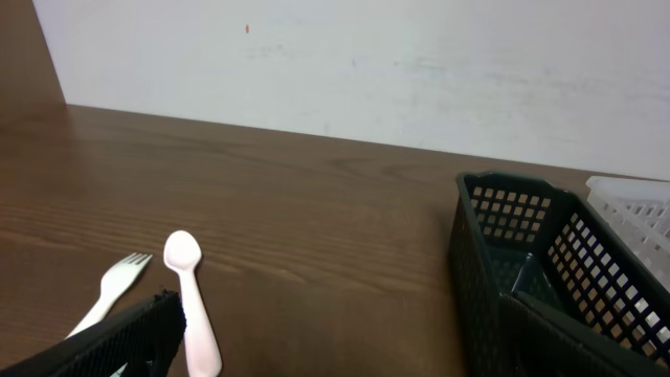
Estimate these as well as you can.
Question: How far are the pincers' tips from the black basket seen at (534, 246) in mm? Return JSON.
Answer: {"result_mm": 362}

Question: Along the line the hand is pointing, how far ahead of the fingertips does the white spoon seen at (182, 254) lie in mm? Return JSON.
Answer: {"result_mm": 193}

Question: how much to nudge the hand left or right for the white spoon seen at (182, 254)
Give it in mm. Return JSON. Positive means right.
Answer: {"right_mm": -148}

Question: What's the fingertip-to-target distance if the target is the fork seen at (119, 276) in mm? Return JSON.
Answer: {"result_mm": 280}

